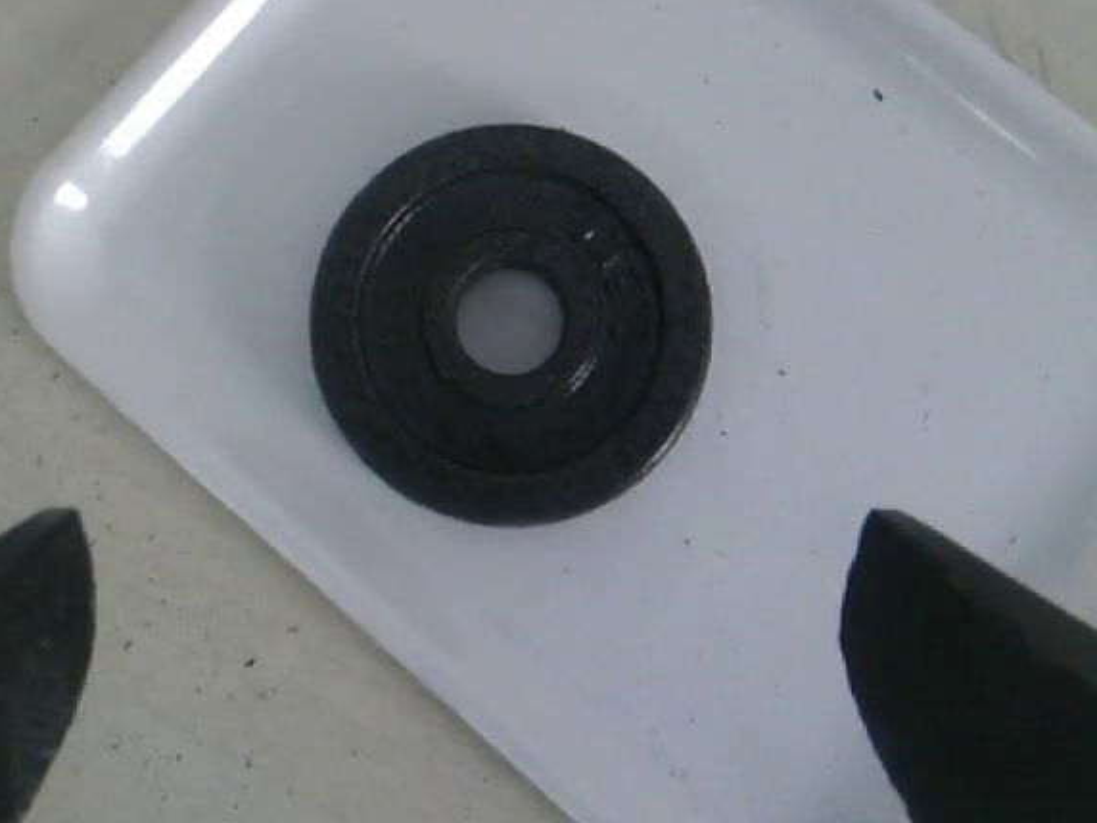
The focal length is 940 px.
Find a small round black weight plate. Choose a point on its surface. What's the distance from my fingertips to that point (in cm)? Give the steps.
Where the fingertips would meet: at (476, 573), depth ~ 12.0 cm
Small round black weight plate: at (490, 447), depth ~ 21.6 cm
Forward = object depth - fingertip depth = 21.6 - 12.0 = 9.6 cm
Right of the fingertips ~ 0.3 cm
Down from the fingertips ~ -0.3 cm
Total distance = sqrt(forward**2 + right**2 + down**2) = sqrt(9.6**2 + 0.3**2 + (-0.3)**2) = 9.6 cm
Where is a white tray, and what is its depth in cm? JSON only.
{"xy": [881, 190], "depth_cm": 23.6}
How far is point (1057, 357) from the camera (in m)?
0.23
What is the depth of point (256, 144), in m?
0.24
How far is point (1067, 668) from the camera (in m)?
0.08
